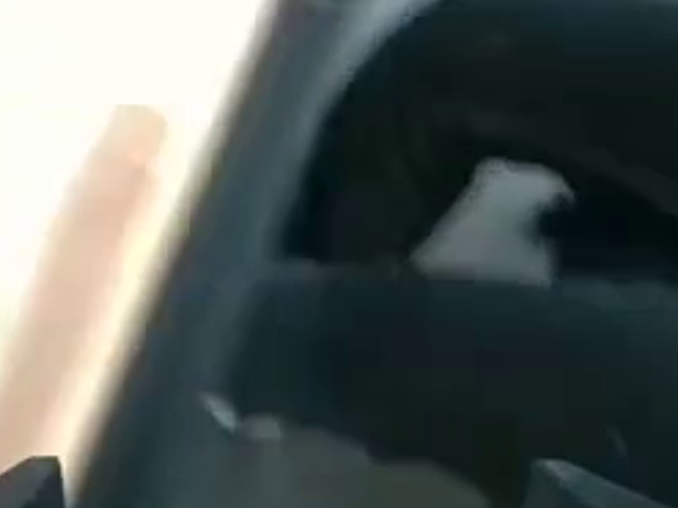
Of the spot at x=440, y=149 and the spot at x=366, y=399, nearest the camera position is the spot at x=366, y=399.
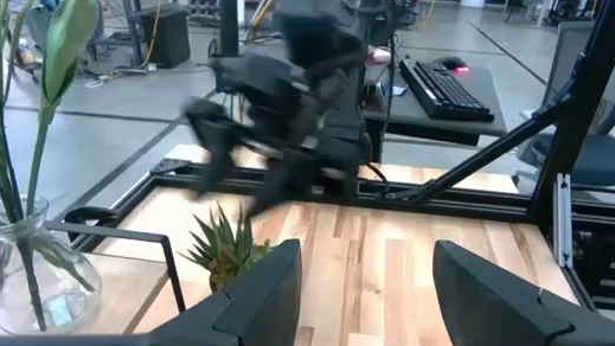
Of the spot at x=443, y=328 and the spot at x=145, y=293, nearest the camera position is the spot at x=145, y=293.
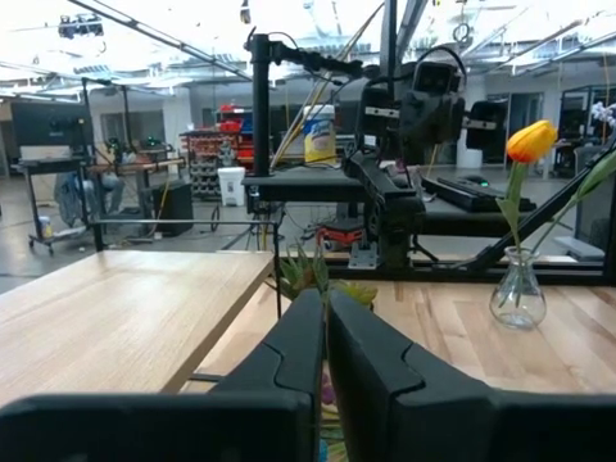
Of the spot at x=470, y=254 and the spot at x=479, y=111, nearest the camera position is the spot at x=479, y=111.
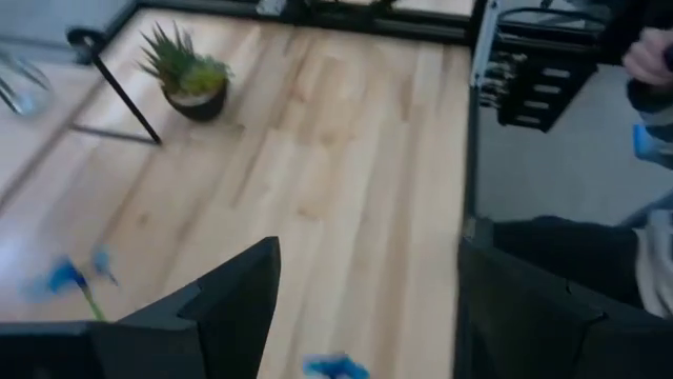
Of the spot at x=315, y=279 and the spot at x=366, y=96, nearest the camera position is the spot at x=315, y=279.
